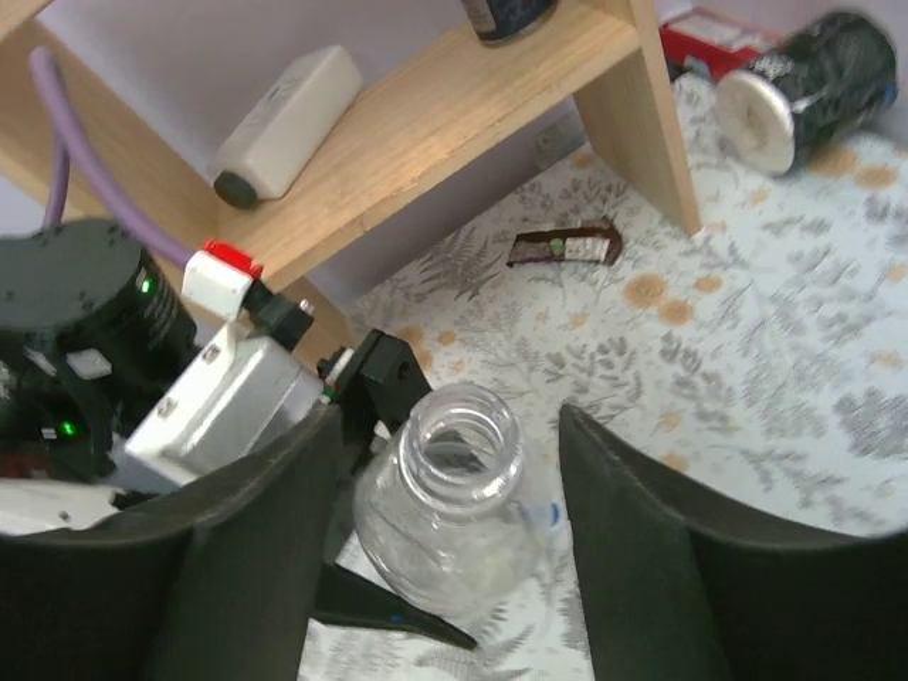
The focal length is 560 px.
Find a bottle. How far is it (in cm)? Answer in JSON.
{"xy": [456, 514], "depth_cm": 15.1}
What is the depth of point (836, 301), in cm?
43.2
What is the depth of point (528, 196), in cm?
67.8
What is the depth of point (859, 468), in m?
0.36
